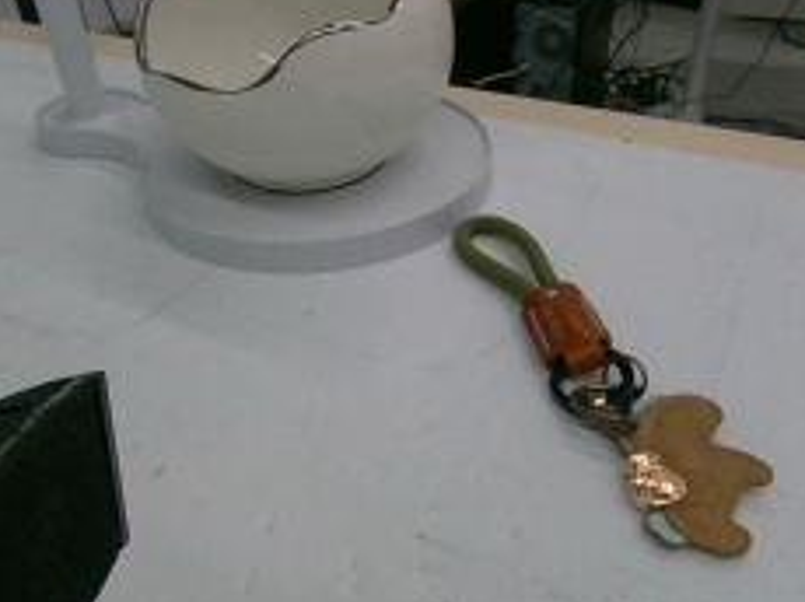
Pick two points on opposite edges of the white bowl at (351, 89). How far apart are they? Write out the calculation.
True span ≈ 12.1 cm
Edge pixels: (141, 71), (446, 71)
Span in pixels = 446 - 141 = 305 px
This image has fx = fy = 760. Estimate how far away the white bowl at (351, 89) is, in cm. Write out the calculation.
Distance from the camera = focal length × true span / span in pixels = 760 × 12.1 / 305 = 30.2 cm
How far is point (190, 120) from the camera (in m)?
0.298
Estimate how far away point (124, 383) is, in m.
0.267
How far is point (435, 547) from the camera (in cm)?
21.2
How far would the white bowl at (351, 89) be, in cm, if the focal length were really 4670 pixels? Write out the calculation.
Distance from the camera = focal length × true span / span in pixels = 4670 × 12.1 / 305 = 185.3 cm
